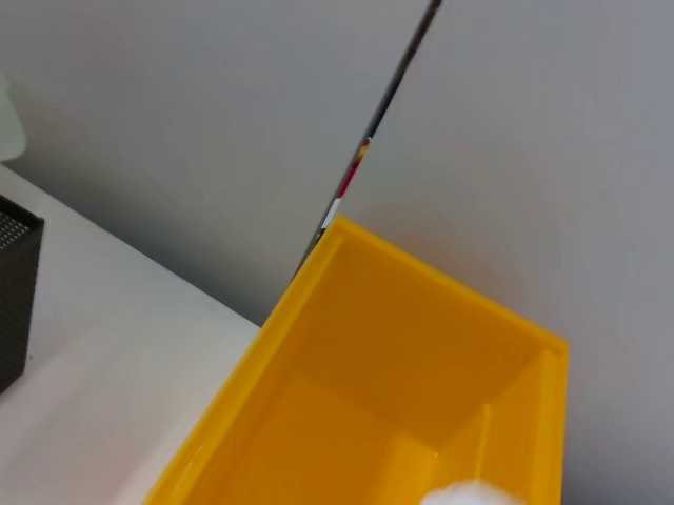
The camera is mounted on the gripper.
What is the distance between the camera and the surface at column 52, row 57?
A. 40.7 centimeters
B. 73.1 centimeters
A.
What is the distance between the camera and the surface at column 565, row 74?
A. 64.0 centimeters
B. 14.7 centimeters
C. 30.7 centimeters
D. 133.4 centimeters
C.
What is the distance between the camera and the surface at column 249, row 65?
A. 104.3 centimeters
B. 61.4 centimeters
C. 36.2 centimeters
C.
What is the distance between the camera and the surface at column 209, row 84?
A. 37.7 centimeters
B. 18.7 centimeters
A.
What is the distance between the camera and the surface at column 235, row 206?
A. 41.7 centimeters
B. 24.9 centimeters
A.
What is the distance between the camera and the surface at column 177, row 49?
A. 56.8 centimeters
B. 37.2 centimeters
B.
